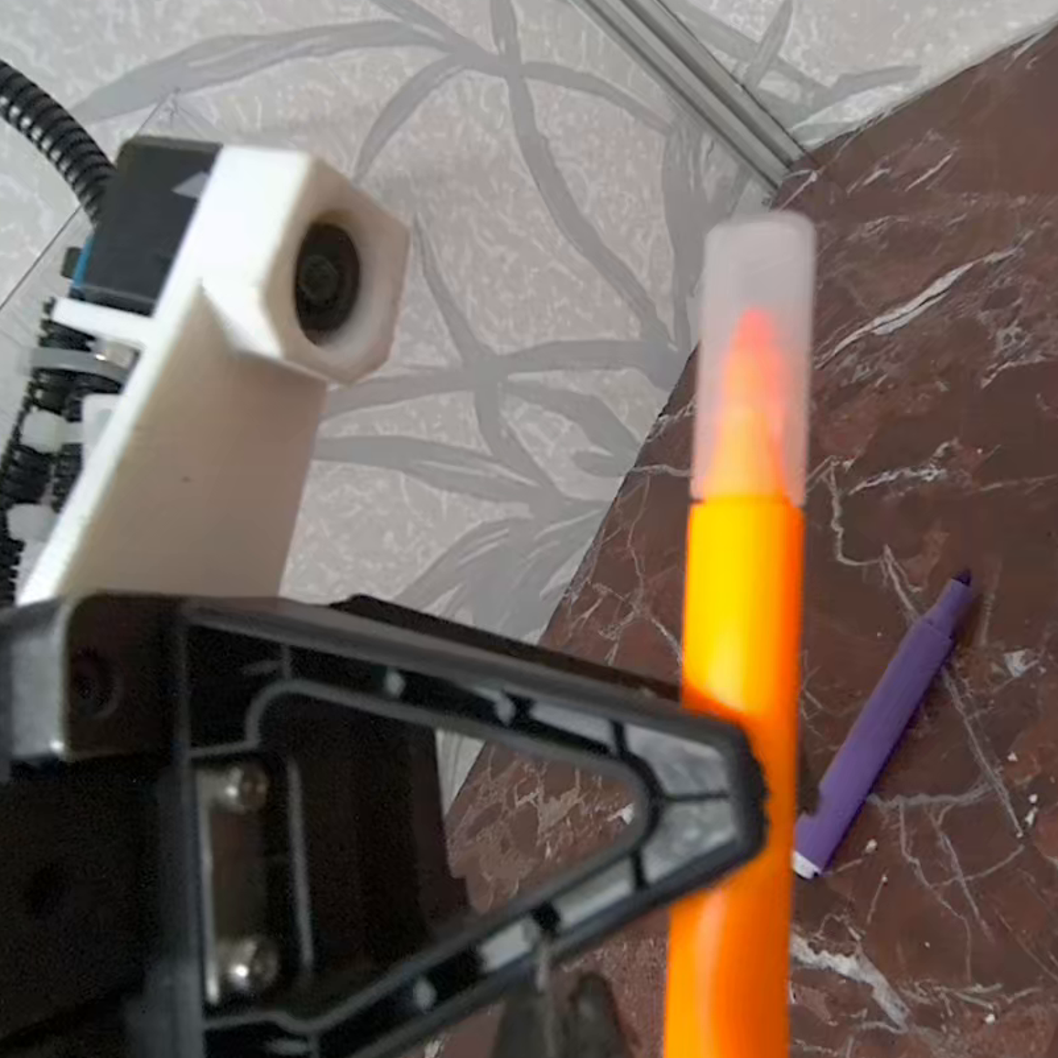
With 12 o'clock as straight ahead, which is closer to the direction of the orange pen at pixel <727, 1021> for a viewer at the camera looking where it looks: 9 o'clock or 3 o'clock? 3 o'clock
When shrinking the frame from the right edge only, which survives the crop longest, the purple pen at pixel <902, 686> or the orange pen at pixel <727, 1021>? the orange pen
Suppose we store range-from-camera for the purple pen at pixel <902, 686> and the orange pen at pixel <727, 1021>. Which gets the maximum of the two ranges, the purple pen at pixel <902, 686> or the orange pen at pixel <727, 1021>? the purple pen
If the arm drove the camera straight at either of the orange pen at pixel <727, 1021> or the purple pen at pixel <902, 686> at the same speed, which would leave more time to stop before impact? the purple pen
